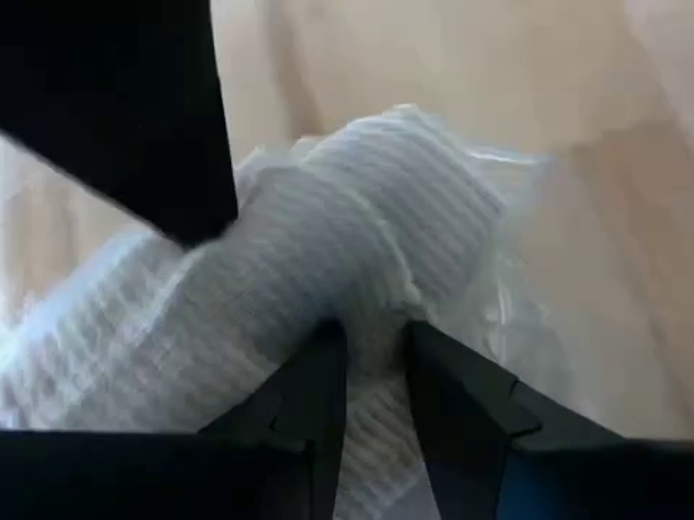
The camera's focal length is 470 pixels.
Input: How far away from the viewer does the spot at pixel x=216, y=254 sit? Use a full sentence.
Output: In this image, the depth of the spot at pixel x=216, y=254 is roughly 3.9 in.
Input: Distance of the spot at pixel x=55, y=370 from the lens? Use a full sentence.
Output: The depth at the spot at pixel x=55, y=370 is 3.8 in.
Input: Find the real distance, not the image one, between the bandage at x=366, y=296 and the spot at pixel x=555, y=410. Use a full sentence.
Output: Measured point to point, the bandage at x=366, y=296 and the spot at pixel x=555, y=410 are 1.7 in apart.
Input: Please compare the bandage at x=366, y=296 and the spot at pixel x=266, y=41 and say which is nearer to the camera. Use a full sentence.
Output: Of the two, the bandage at x=366, y=296 and the spot at pixel x=266, y=41, the one nearest the camera is the bandage at x=366, y=296.
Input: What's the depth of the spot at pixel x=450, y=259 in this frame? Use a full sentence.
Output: The image puts the spot at pixel x=450, y=259 at a depth of 4.1 in.
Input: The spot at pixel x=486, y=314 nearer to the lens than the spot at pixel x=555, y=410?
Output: No.
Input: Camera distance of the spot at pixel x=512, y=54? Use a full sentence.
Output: The depth at the spot at pixel x=512, y=54 is 5.4 in.
